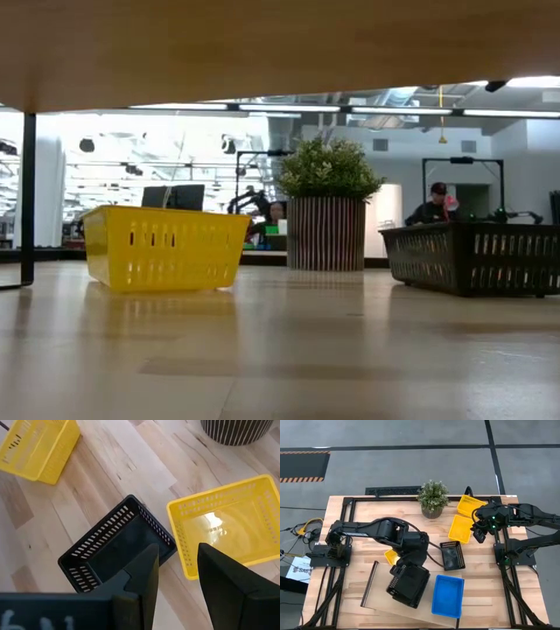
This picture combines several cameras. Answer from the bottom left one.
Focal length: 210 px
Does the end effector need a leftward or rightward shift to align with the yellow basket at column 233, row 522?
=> right
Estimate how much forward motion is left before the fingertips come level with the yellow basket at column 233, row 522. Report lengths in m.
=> 0.215m
